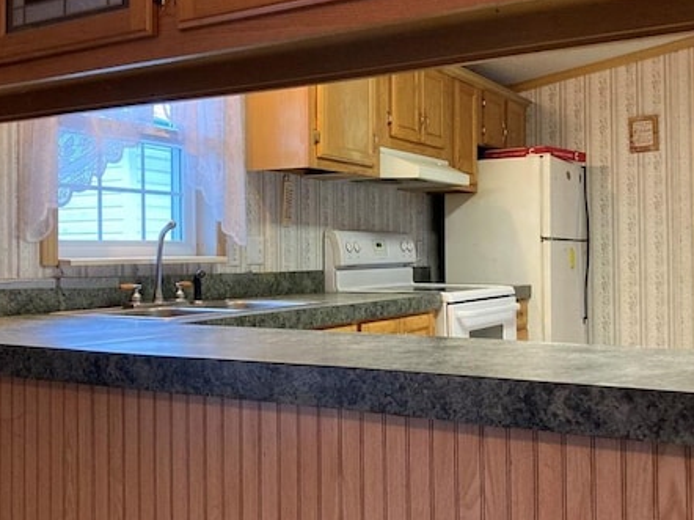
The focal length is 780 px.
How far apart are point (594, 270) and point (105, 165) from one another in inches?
134

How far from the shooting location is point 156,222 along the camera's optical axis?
286cm

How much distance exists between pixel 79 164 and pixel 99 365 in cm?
111

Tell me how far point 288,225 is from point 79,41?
1.79 m

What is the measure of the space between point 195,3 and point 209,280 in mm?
1567

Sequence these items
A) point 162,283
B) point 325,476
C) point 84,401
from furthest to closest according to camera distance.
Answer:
point 162,283 → point 84,401 → point 325,476

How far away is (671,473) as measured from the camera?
2.85 ft

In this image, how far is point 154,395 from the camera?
4.19ft

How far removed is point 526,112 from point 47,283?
3.68m

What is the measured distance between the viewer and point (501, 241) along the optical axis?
4.26 metres

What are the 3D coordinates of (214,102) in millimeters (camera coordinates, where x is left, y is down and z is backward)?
(472, -558, -2752)

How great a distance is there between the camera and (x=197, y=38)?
1.40 m

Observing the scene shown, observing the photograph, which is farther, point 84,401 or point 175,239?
point 175,239

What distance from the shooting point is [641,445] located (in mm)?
884

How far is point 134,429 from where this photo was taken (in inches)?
51.4

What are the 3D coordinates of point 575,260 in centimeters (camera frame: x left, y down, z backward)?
(-133, 0, -454)

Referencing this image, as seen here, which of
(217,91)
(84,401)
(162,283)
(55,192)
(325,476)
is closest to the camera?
(325,476)

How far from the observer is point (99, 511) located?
135 cm

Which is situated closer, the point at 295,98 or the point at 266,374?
the point at 266,374

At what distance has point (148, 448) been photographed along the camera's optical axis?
1.29 meters

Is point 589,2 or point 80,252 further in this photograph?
point 80,252

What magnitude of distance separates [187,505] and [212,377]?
228 millimetres

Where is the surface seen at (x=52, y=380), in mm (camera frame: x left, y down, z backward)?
(521, 214, -1382)
